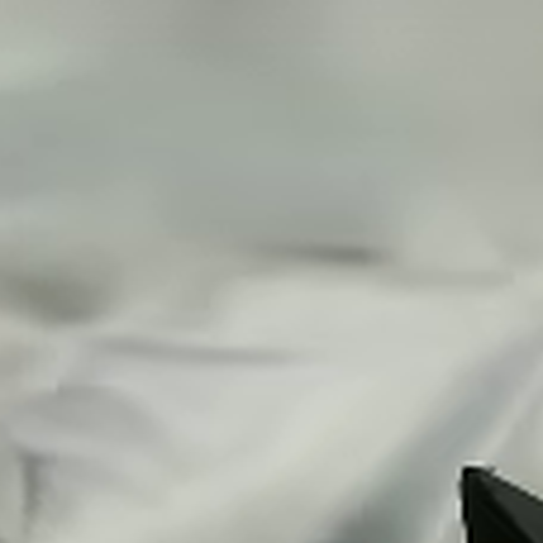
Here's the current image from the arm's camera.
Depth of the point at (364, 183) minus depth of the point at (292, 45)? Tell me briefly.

Measured from the camera, the point at (364, 183) sits behind the point at (292, 45) by 2.9 cm.

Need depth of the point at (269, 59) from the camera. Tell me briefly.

Along the camera's viewing axis, the point at (269, 59) is 15.9 cm out.

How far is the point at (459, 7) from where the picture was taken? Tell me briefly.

The distance between the lens and the point at (459, 7) is 17.1 cm.

